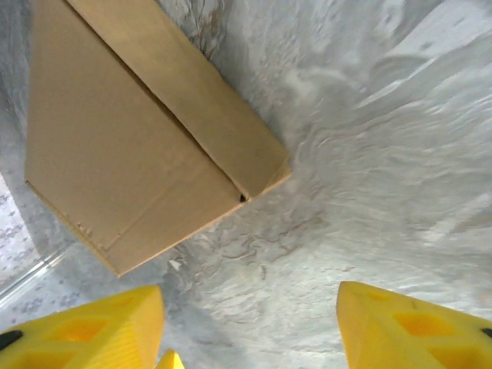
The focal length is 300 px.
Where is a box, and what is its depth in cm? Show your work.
Position in the image: (146, 149)
Opposite edges: (33, 28), (209, 223)
Apparent size = sqrt((209 - 33)^2 + (223 - 28)^2) = 263 px
True size ≈ 15.4 cm
Depth = focal length * true size / apparent size = 300 * 15.4 / 263 = 17.6 cm
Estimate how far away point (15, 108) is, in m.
0.381
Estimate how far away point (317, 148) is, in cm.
18.7
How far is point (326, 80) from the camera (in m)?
0.160
